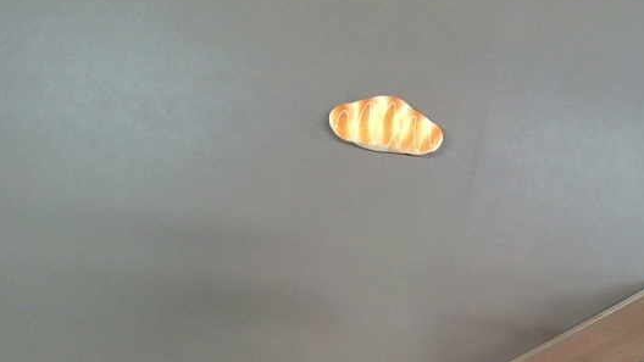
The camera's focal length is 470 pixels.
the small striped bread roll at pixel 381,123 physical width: 6.0 cm
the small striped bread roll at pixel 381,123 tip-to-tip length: 12.9 cm
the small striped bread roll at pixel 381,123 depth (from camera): 53.6 cm
